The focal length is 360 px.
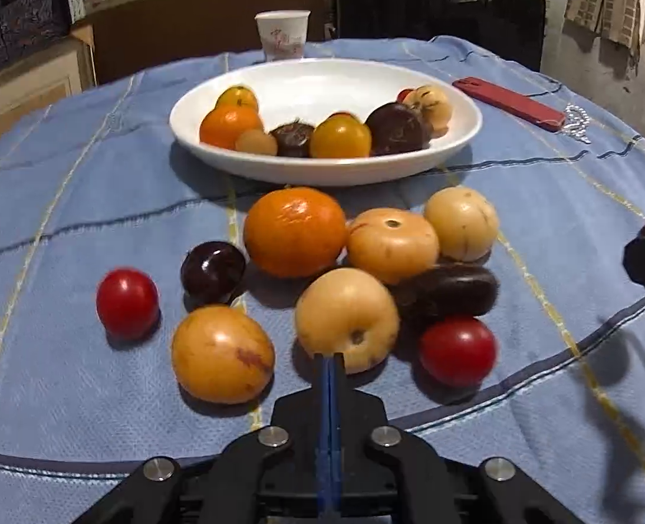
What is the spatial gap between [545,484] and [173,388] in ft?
0.524

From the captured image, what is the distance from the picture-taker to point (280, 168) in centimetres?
19.5

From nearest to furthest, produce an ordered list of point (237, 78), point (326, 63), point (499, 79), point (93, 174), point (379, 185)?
1. point (379, 185)
2. point (93, 174)
3. point (237, 78)
4. point (326, 63)
5. point (499, 79)

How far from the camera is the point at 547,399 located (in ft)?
0.426

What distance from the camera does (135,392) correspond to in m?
0.136

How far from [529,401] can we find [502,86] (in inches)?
18.47

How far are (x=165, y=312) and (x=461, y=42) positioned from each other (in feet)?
2.270

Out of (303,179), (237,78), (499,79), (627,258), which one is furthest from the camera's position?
(499,79)

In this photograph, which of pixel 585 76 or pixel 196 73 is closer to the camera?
pixel 196 73

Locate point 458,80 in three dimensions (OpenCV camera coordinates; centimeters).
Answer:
(17.8, -24.0, 40.9)

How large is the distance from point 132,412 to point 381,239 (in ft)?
0.436

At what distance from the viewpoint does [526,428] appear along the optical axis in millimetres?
122

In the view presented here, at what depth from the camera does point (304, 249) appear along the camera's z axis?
15.5 centimetres

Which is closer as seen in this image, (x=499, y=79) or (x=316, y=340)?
(x=316, y=340)

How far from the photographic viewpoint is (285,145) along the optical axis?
22.7 centimetres

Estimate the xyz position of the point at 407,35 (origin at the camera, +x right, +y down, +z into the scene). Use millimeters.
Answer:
(309, -844, 1129)

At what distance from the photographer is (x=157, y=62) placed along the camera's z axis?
1014 mm

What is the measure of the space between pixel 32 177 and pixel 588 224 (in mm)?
507

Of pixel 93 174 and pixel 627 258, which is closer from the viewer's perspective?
pixel 627 258

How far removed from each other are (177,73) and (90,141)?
8.42 inches

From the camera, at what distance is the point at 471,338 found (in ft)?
0.419

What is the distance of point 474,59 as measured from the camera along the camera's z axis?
1.661ft

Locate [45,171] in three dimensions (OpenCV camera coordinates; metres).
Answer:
(-0.286, -0.097, 0.285)
